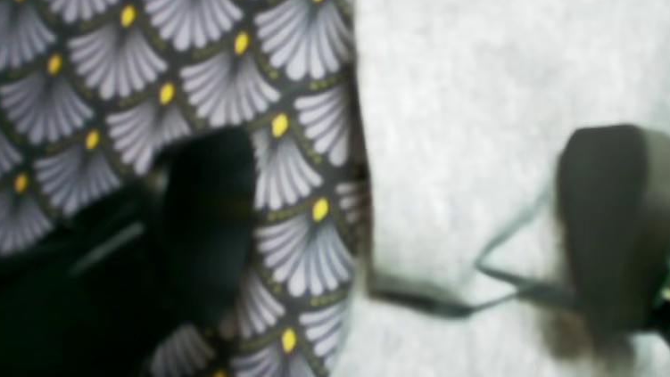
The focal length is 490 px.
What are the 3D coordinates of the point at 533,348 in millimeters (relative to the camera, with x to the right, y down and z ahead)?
(53, 43, 122)

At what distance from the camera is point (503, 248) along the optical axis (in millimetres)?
116

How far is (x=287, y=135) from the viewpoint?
0.144 m

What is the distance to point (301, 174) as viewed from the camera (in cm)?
14.3

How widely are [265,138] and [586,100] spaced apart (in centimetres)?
8.9

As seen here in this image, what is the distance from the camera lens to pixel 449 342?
0.418 feet

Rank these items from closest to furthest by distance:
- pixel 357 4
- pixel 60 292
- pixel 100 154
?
pixel 60 292, pixel 357 4, pixel 100 154

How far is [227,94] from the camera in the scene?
150 mm

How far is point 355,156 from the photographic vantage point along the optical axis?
0.137 metres

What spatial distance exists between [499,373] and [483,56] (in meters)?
0.085

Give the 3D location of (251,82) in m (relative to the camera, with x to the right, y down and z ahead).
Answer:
(-0.024, -0.031, 0.147)

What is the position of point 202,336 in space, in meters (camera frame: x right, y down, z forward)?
(-0.039, 0.044, 0.153)

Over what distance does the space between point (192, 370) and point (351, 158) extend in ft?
0.265

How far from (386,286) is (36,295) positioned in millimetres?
77

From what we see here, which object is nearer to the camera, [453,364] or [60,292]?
[60,292]

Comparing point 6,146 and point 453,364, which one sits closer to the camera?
point 453,364

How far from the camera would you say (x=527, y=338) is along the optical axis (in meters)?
0.123

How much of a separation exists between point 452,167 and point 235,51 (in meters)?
0.075

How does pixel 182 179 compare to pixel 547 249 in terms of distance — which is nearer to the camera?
pixel 182 179

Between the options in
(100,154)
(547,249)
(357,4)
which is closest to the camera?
(547,249)

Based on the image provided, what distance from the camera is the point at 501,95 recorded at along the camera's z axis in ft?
0.399

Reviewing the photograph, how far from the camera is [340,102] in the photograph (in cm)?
13.8
